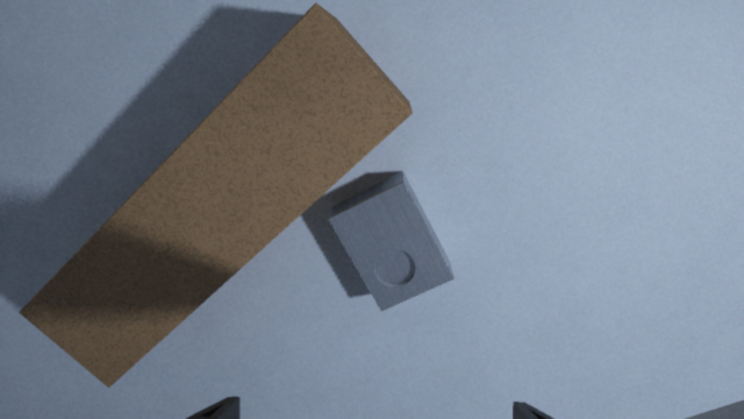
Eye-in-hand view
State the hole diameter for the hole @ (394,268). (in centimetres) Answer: 2
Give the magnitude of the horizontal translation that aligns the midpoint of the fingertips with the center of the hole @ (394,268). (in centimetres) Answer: 2
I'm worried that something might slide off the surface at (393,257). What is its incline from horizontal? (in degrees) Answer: 0
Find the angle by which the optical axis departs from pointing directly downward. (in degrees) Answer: 17
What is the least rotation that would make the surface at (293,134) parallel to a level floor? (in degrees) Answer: 0
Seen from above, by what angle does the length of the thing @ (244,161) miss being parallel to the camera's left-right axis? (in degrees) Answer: 43
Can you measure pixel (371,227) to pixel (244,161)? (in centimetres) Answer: 8
